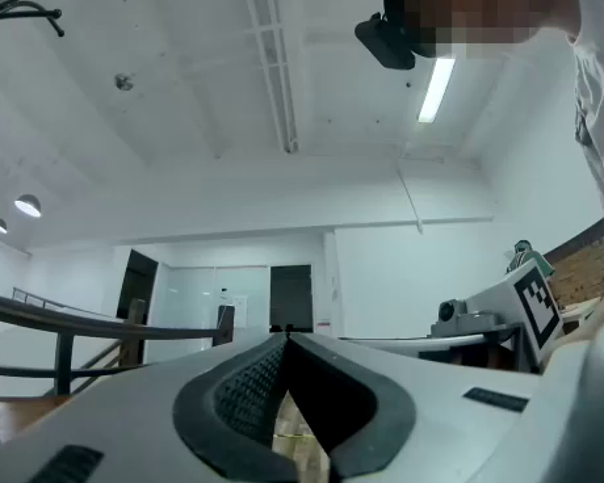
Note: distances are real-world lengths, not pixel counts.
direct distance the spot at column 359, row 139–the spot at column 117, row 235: 469 centimeters.
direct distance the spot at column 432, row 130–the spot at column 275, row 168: 281 centimeters.
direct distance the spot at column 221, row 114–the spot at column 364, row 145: 248 centimeters.
